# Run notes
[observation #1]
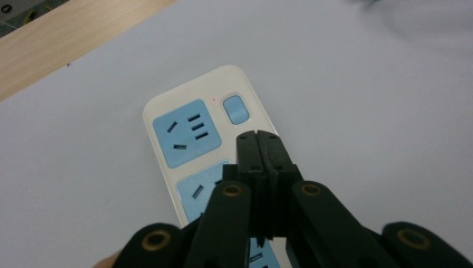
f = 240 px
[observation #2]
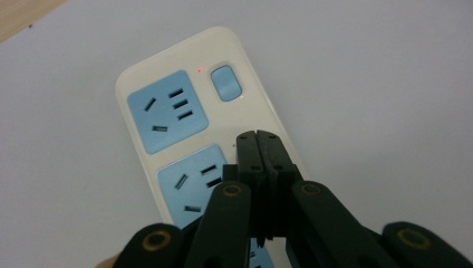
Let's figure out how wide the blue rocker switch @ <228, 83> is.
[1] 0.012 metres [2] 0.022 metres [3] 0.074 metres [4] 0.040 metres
1

